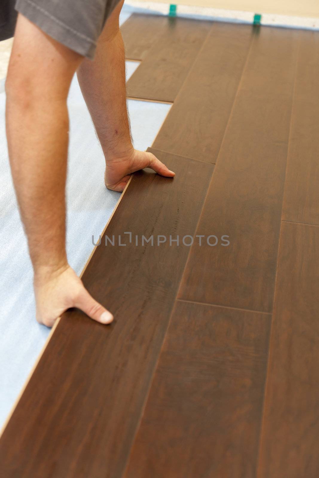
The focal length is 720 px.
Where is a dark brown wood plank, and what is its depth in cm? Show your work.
Location: (247, 184)
Edges: (224, 304), (278, 29)
Apparent size = √((278 − 224)² + (304 − 29)²) = 280 px
Real size ≈ 60.0 cm
Depth = focal length × real size / apparent size = 720 × 60.0 / 280 = 154.3 cm
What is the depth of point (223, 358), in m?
1.174
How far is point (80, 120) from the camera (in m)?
1.859
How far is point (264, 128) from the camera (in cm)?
181.6
